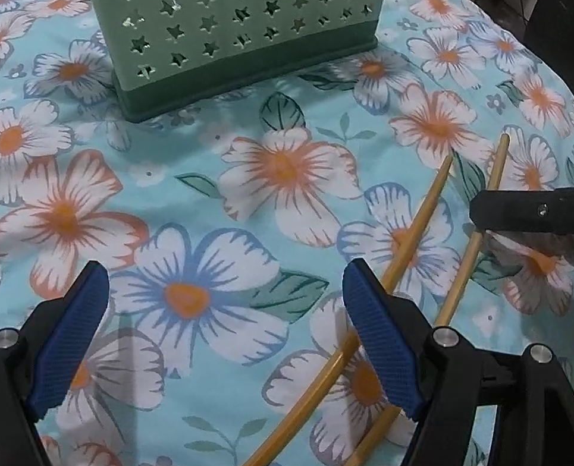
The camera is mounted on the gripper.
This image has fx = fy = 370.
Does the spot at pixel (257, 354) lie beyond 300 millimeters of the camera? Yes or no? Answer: no
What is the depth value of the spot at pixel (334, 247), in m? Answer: 0.161 meters
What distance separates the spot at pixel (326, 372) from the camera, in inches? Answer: 5.4 inches
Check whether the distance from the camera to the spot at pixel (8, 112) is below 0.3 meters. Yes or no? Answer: yes
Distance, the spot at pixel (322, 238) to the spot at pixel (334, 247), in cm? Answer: 0.7 centimeters
